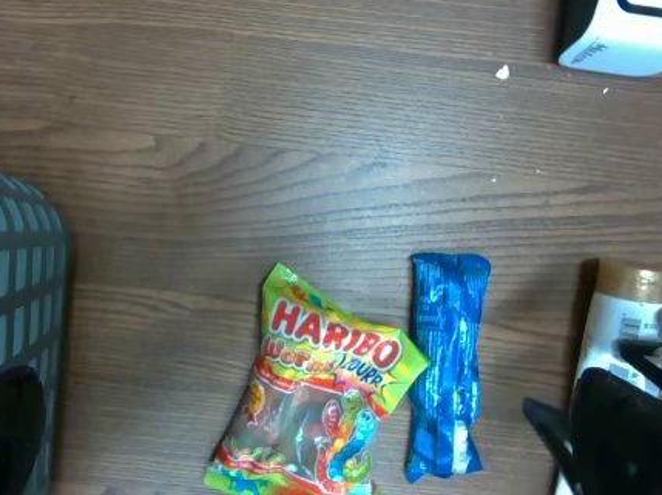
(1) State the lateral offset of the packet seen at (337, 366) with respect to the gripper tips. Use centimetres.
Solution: right: 2.8 cm
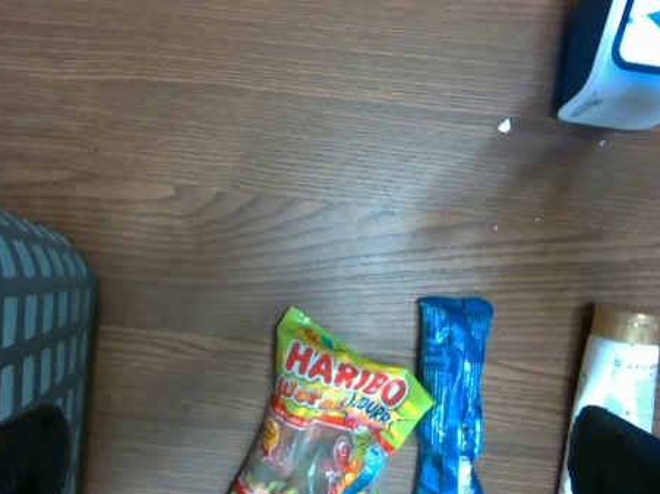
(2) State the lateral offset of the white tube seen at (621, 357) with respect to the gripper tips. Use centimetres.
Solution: right: 24.8 cm
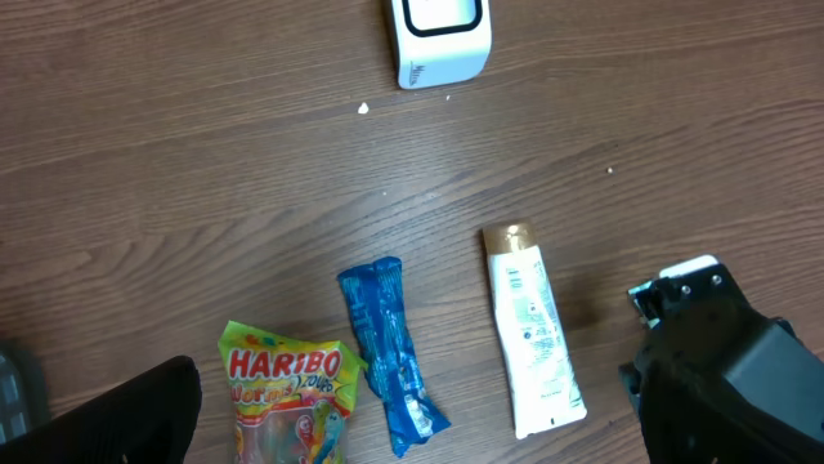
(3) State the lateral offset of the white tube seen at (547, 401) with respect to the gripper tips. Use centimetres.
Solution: right: 13.3 cm
